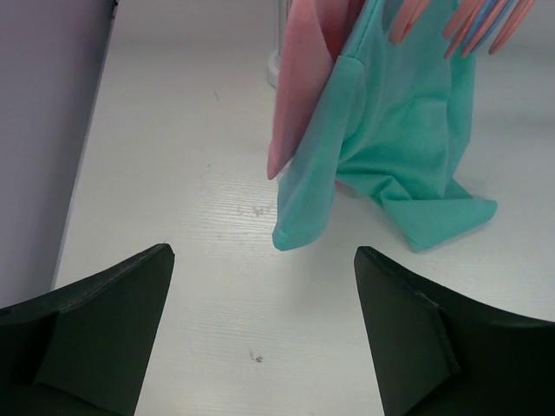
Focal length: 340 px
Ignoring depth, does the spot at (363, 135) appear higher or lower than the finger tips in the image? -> higher
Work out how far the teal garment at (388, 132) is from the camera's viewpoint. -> approximately 44 cm
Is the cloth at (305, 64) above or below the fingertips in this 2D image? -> above
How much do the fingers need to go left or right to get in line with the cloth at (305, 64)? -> right 2 cm
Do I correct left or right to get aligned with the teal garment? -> right
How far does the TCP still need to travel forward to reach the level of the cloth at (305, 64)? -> approximately 9 cm
